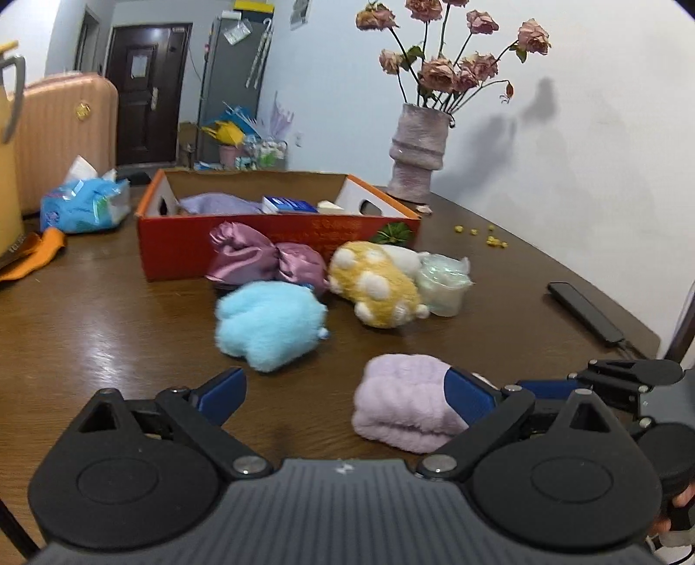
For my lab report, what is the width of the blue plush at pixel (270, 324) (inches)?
3.4
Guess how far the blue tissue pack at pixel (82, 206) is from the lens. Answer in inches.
12.9
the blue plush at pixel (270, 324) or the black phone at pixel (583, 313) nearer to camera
blue plush
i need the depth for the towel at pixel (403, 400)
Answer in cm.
17.1
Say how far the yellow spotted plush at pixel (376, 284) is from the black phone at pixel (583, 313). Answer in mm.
354
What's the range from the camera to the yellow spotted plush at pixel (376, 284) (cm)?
27.3
